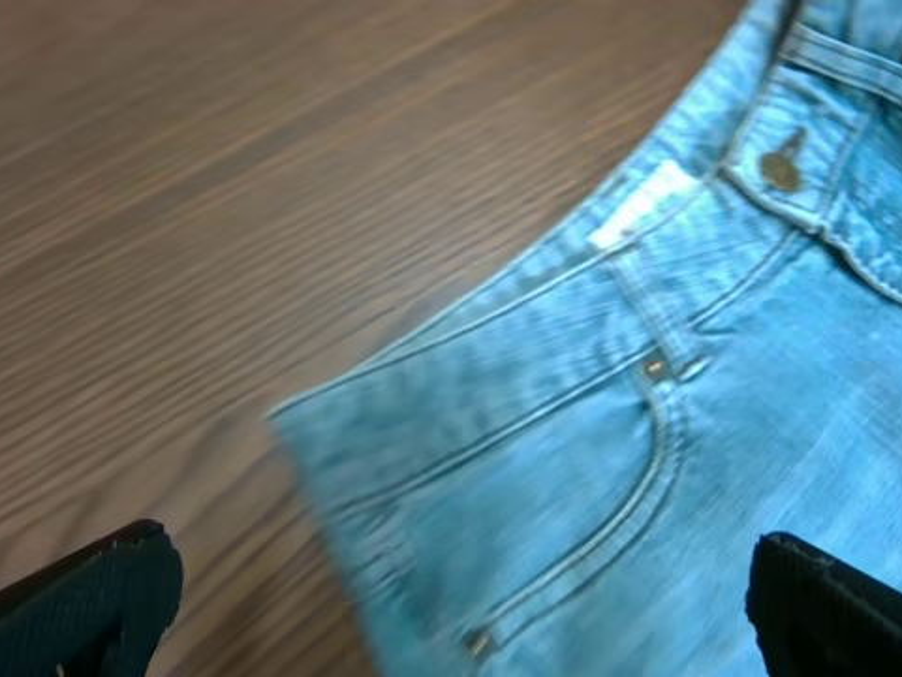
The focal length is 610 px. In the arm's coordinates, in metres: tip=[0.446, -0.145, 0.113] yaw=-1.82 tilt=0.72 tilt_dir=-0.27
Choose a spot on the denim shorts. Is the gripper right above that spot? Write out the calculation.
Denim shorts: pixel (756, 360)
Spot straight below the gripper: (454, 529)
Gap right in the picture ≈ 0.111 m
Gap up in the picture ≈ 0.061 m
Picture right, in the arm's axes = (cos(yaw), sin(yaw)) = (cos(-1.82), sin(-1.82)) = (-0.247, -0.969)
Picture up, in the arm's axes = (-sin(yaw), cos(yaw)) = (0.969, -0.247)
Move = gap right * picture right + gap up * picture up = 0.111 * (-0.247, -0.969) + 0.061 * (0.969, -0.247) = (0.032, -0.123) m
New position = tip + move = (0.446, -0.145) + (0.032, -0.123) = (0.478, -0.268) m
Length of the move = sqrt(0.032^2 + (-0.123)^2) = 0.127 m
Lined up (within 0.02 m)? 0.127 >= 0.02, so no
